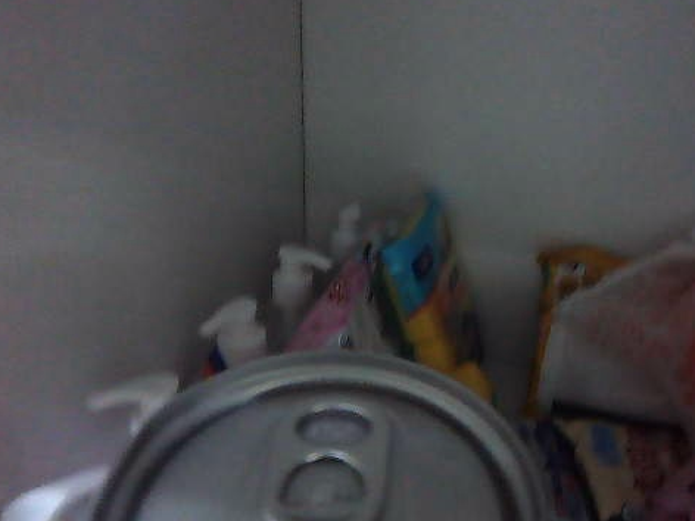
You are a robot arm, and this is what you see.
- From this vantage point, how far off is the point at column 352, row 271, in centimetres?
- 48.0 cm
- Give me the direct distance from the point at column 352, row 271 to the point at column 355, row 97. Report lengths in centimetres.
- 18.4 cm
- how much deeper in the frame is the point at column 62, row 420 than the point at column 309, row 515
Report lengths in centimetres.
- 25.5 cm
